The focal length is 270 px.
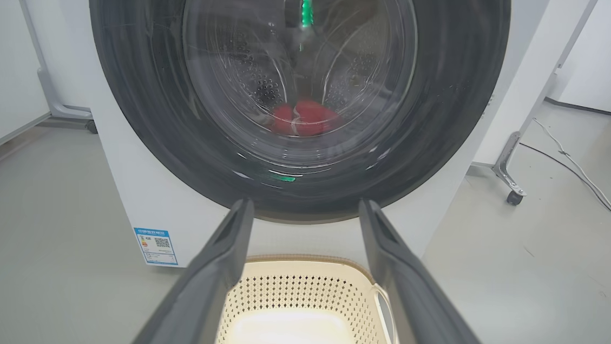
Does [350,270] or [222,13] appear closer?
[222,13]

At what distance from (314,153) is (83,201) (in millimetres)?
638

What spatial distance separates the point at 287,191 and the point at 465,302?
0.496m

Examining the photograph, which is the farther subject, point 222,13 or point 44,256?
point 44,256

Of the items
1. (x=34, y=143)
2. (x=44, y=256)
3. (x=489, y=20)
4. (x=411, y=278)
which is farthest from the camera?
(x=34, y=143)

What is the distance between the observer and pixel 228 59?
0.377 m

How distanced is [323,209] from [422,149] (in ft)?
0.556

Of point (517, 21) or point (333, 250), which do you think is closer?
point (517, 21)

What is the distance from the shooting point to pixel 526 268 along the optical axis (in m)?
0.703

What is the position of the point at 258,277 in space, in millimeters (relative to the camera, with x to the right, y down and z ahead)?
(-82, 185, 475)

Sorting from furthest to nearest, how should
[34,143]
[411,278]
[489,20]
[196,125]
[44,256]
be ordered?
[34,143]
[44,256]
[196,125]
[489,20]
[411,278]

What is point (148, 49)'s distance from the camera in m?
0.321

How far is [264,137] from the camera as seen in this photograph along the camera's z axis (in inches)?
16.89

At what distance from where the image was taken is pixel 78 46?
1.033 ft

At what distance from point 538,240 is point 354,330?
73.1 centimetres

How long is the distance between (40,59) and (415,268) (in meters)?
1.114

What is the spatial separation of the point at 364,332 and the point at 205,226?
32.4cm

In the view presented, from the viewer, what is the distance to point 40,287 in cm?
48.4

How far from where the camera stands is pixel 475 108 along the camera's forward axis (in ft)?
1.030

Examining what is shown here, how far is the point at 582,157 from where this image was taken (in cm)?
144.4

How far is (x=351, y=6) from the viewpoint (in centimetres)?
32.5

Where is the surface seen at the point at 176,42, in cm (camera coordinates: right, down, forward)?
(-16.3, -16.3, 33.1)

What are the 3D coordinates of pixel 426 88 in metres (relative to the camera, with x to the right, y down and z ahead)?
(0.150, -0.103, 0.324)
